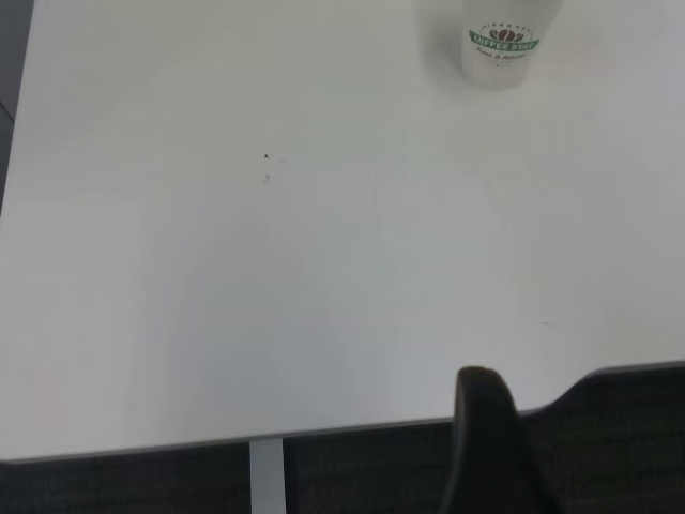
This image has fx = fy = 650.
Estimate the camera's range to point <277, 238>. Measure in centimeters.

53.1 centimeters

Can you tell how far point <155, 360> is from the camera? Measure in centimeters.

48.9 centimeters

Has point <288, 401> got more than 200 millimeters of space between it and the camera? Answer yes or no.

yes

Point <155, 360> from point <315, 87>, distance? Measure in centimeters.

28.0 centimeters

